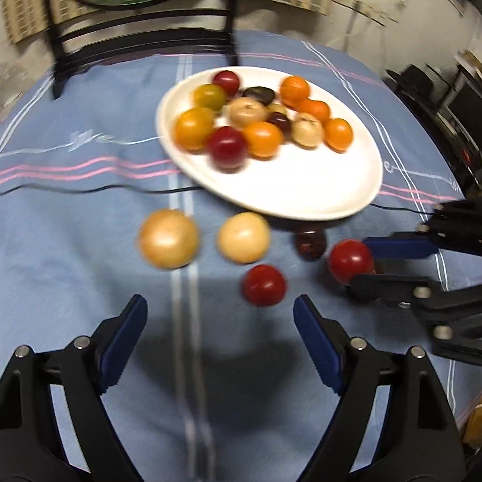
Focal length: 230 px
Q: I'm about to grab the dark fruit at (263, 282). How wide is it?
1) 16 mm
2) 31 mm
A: 2
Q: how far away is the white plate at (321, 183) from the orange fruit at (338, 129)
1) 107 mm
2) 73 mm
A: 2
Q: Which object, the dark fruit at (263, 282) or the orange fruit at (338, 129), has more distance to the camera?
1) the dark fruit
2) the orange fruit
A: 2
